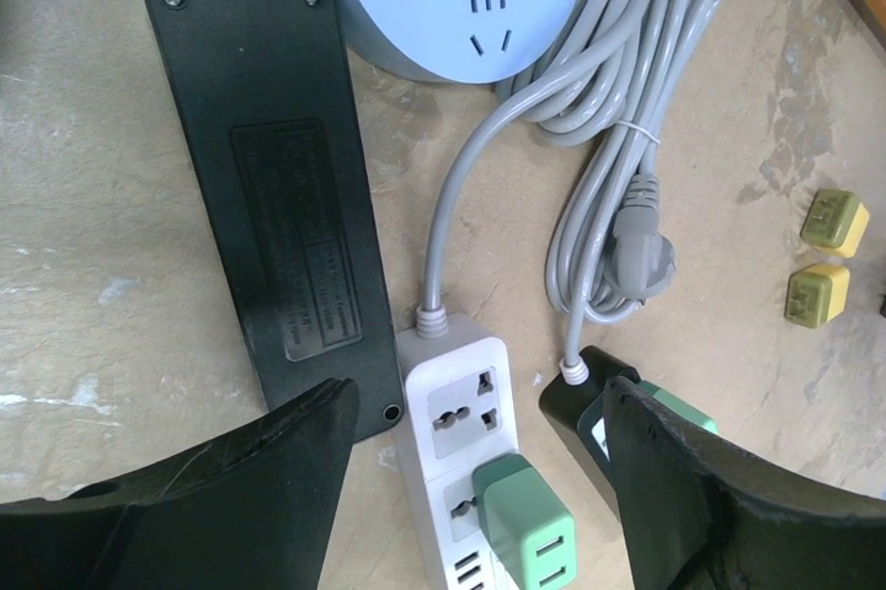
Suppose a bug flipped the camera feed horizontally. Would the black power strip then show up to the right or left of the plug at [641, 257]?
Right.
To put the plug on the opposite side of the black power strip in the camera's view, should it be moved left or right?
Left.
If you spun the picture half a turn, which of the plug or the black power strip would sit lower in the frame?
The black power strip.
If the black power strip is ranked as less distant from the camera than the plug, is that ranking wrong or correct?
Correct.
